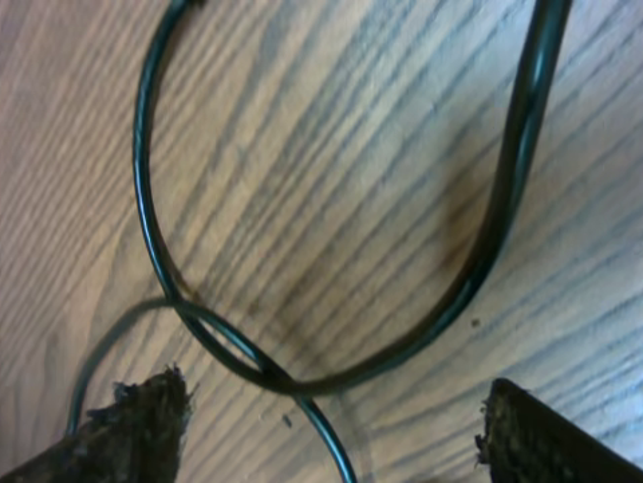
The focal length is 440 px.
> am i right that point 448,97 is further from camera than point 196,350
no
> i need the depth for point 612,73
[centimeters]
about 10.3 cm
> Quick one: point 79,120 nearer the lens than point 56,405?
yes
